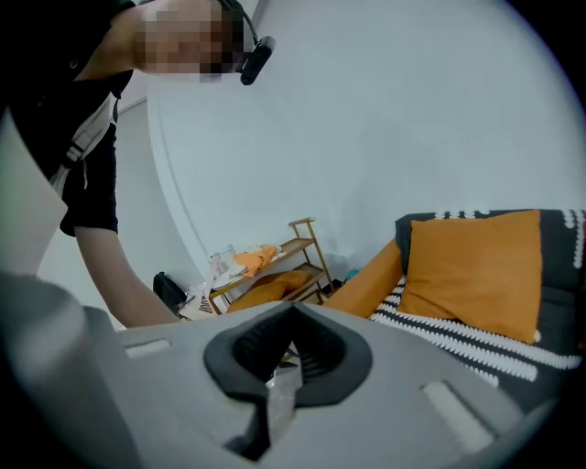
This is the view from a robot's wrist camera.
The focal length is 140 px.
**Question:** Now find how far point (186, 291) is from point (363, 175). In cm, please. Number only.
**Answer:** 155.7

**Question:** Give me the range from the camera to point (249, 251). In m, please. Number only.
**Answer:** 0.807

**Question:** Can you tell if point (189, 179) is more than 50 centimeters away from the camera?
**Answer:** Yep

